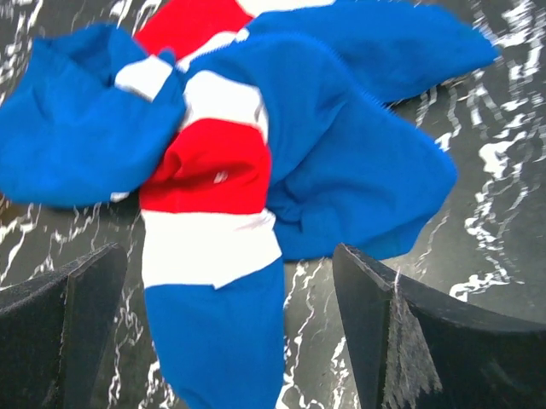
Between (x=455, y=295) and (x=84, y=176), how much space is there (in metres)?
0.377

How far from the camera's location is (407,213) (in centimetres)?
33.5

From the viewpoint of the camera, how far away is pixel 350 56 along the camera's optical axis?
1.159 ft

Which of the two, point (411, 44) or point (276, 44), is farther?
point (411, 44)

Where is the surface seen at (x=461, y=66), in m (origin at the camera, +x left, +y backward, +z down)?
(-0.180, -0.368, -0.133)

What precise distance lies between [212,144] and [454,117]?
0.885ft

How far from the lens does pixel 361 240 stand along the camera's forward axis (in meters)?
0.340

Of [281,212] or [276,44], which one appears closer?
[276,44]

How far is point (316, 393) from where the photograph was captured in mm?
360

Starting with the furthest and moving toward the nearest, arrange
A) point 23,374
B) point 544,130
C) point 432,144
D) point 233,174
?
point 544,130, point 432,144, point 233,174, point 23,374

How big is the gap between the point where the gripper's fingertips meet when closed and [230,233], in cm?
17.9

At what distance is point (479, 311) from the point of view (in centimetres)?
8.3

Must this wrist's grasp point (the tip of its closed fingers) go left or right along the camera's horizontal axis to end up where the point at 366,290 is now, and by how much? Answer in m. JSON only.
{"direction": "right", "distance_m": 0.046}

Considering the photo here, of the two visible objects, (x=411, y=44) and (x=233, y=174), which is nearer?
(x=233, y=174)

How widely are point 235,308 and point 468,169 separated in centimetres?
27.7

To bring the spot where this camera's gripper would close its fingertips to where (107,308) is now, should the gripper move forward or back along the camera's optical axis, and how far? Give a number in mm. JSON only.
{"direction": "back", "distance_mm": 23}

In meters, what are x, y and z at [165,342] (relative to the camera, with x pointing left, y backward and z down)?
(0.101, -0.335, 0.128)

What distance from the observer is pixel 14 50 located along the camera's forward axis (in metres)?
0.457

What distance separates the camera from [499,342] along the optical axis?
5.5 centimetres

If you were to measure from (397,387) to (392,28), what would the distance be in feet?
1.129

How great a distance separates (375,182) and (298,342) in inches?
6.87

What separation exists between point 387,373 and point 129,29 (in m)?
0.492

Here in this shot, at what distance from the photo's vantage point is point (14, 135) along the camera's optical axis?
1.196 ft

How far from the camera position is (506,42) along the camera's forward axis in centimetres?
42.4

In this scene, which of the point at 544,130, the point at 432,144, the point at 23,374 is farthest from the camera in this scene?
the point at 544,130

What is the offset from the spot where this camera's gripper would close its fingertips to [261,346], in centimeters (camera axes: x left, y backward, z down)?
(-0.8, -17.0, 10.4)

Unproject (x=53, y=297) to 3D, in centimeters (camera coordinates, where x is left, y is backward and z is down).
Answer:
(5.5, -8.8, 2.3)
